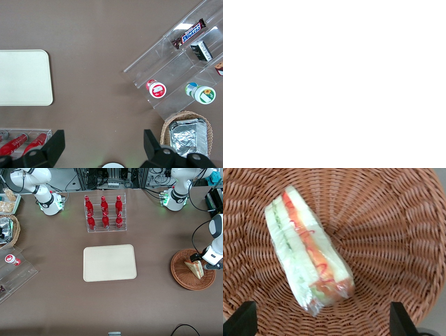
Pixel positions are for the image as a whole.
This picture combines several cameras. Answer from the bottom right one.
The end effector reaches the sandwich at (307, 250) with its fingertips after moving 1.9 centimeters left, 2.9 centimeters up and 4.8 centimeters forward.
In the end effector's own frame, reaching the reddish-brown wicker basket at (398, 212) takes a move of 8.6 centimeters right, 5.6 centimeters up and 13.6 centimeters forward.
